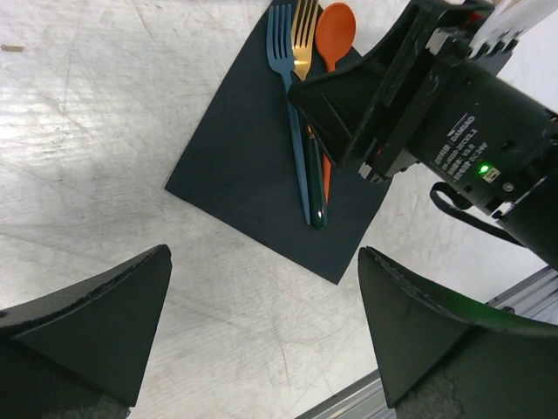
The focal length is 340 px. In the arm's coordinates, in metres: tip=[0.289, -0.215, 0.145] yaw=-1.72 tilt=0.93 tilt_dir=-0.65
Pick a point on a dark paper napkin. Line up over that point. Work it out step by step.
Dark paper napkin: pixel (235, 172)
Spot straight below the gripper: (181, 220)
Error right in the picture: about 0.044 m
Error up in the picture: about 0.036 m
Picture right, in the arm's axes = (cos(yaw), sin(yaw)) = (cos(-1.72), sin(-1.72)) = (-0.149, -0.989)
Picture up, in the arm's axes = (-sin(yaw), cos(yaw)) = (0.989, -0.149)
Move = error right * picture right + error up * picture up = 0.044 * (-0.149, -0.989) + 0.036 * (0.989, -0.149) = (0.029, -0.049) m
New position = tip + move = (0.289, -0.215) + (0.029, -0.049) = (0.318, -0.264) m
Length of the move = sqrt(0.029^2 + (-0.049)^2) = 0.057 m
Already lined up (within 0.02 m)? 0.057 >= 0.02, so no
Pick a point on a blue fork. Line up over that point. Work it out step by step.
Blue fork: pixel (280, 24)
Spot straight below the gripper: (181, 220)
Error right in the picture: about 0.078 m
Error up in the picture: about 0.153 m
Picture right, in the arm's axes = (cos(yaw), sin(yaw)) = (cos(-1.72), sin(-1.72)) = (-0.149, -0.989)
Picture up, in the arm's axes = (-sin(yaw), cos(yaw)) = (0.989, -0.149)
Move = error right * picture right + error up * picture up = 0.078 * (-0.149, -0.989) + 0.153 * (0.989, -0.149) = (0.140, -0.100) m
New position = tip + move = (0.289, -0.215) + (0.140, -0.100) = (0.429, -0.315) m
Length of the move = sqrt(0.140^2 + (-0.100)^2) = 0.172 m
Already lined up (within 0.02 m)? 0.172 >= 0.02, so no
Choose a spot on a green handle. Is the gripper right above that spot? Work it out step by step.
Green handle: pixel (318, 207)
Spot straight below the gripper: (181, 220)
Error right in the picture: about 0.121 m
Error up in the picture: about 0.005 m
Picture right, in the arm's axes = (cos(yaw), sin(yaw)) = (cos(-1.72), sin(-1.72)) = (-0.149, -0.989)
Picture up, in the arm's axes = (-sin(yaw), cos(yaw)) = (0.989, -0.149)
Move = error right * picture right + error up * picture up = 0.121 * (-0.149, -0.989) + 0.005 * (0.989, -0.149) = (-0.013, -0.120) m
New position = tip + move = (0.289, -0.215) + (-0.013, -0.120) = (0.276, -0.335) m
Length of the move = sqrt((-0.013)^2 + (-0.120)^2) = 0.121 m
Lined up (within 0.02 m)? 0.121 >= 0.02, so no
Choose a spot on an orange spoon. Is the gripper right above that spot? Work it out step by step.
Orange spoon: pixel (336, 30)
Spot straight below the gripper: (181, 220)
Error right in the picture: about 0.130 m
Error up in the picture: about 0.157 m
Picture right, in the arm's axes = (cos(yaw), sin(yaw)) = (cos(-1.72), sin(-1.72)) = (-0.149, -0.989)
Picture up, in the arm's axes = (-sin(yaw), cos(yaw)) = (0.989, -0.149)
Move = error right * picture right + error up * picture up = 0.130 * (-0.149, -0.989) + 0.157 * (0.989, -0.149) = (0.136, -0.152) m
New position = tip + move = (0.289, -0.215) + (0.136, -0.152) = (0.425, -0.367) m
Length of the move = sqrt(0.136^2 + (-0.152)^2) = 0.204 m
Lined up (within 0.02 m)? 0.204 >= 0.02, so no
